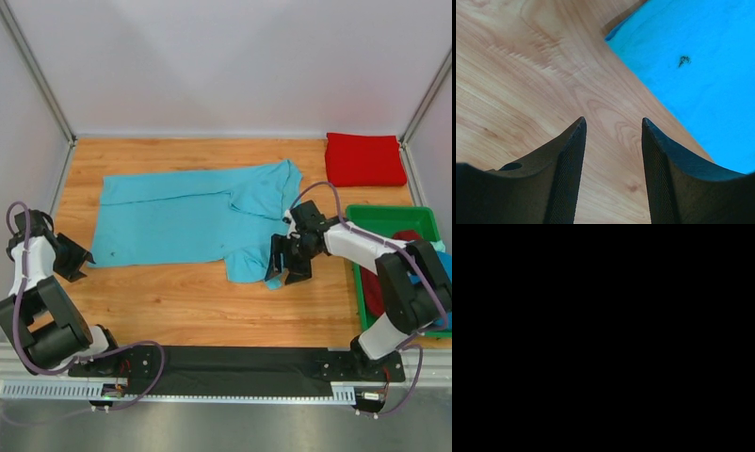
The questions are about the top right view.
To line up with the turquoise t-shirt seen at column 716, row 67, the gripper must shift right.
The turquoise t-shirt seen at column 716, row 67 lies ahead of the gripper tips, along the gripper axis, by 7.8 cm.
